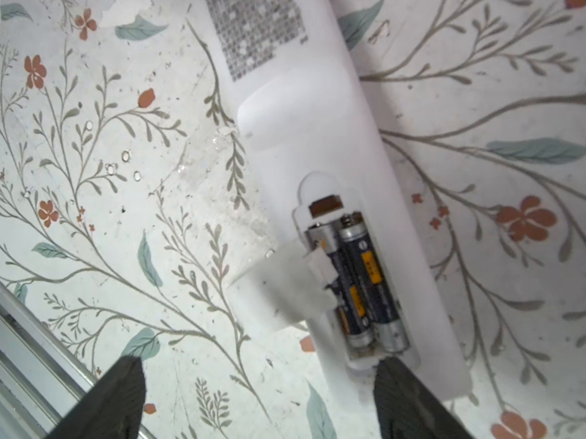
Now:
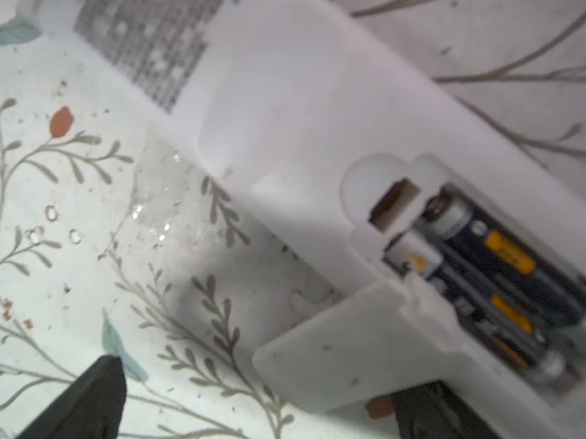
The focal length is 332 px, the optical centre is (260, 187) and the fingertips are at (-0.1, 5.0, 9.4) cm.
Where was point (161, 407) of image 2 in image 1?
[165, 307]
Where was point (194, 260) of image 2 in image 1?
[211, 212]
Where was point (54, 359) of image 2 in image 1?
[103, 256]
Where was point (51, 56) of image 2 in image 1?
[150, 53]
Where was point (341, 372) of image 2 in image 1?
[270, 303]
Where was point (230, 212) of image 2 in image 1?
[241, 185]
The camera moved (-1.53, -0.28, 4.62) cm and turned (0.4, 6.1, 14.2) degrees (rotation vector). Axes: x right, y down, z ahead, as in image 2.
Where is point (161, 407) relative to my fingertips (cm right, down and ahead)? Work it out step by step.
In image 1: (165, 307)
Lens distortion: small
With the camera's turn undone = (165, 307) rotated by (-0.4, -6.1, -14.2) degrees = (160, 338)
Parallax in y = 338 - 407 = -69 px
Pixels from centre = 338 - 187 = 151 px
Depth = (focal length · move down - pixels from centre · move ahead) / parallax = (332 · (-0.28) - 151 · 4.62) / (-69) = (-92.96 - 697.62) / (-69) = -790.58 / (-69) = 11.5 cm
Right of the camera ≈ -3.5 cm
Down from the camera ≈ 7.2 cm
Offset = (right, down, depth) - fingertips = (-3.5, 7.2, 11.5) - (-0.1, 5.0, 9.4) = (-3.4, 2.2, 2.1) cm
Between the fingers? no
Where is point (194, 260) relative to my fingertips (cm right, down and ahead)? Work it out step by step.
In image 1: (211, 212)
Lens distortion: small
With the camera's turn undone = (211, 212) rotated by (-0.4, -6.1, -14.2) degrees = (183, 231)
Parallax in y = 231 - 260 = -29 px
Pixels from centre = 231 - 187 = 44 px
Depth = (focal length · move down - pixels from centre · move ahead) / parallax = (332 · (-0.28) - 44 · 4.62) / (-29) = (-92.96 - 203.28) / (-29) = -296.24 / (-29) = 10.2 cm
Right of the camera = (x - centre x) · depth / focal length = (194 - 260) · 10.2 / 332 = -2.0 cm
Down from the camera = (y - centre y) · depth / focal length = (260 - 187) · 10.2 / 332 = 2.2 cm
Offset = (right, down, depth) - fingertips = (-2.0, 2.2, 10.2) - (-0.1, 5.0, 9.4) = (-1.9, -2.8, 0.8) cm
Between the fingers? no
